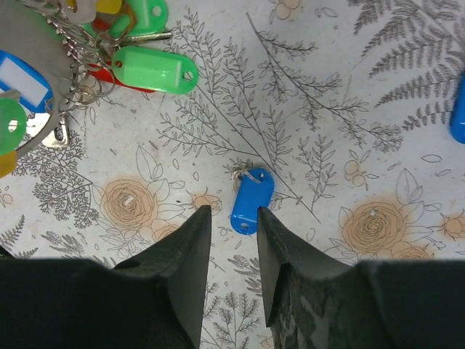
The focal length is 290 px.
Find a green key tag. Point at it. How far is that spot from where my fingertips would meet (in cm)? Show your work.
Where the fingertips would meet: at (233, 213), depth ≈ 14.9 cm
Green key tag: at (139, 67), depth ≈ 16.1 cm
Forward = object depth - fingertip depth = 16.1 - 14.9 = 1.2 cm
Right of the fingertips ≈ -5.4 cm
Down from the fingertips ≈ -8.2 cm
Straight-line distance = sqrt(forward^2 + right^2 + down^2) = sqrt(1.2^2 + (-5.4)^2 + (-8.2)^2) = 9.9 cm
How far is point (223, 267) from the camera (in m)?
0.213
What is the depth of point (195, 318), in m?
0.092
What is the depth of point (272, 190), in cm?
18.4
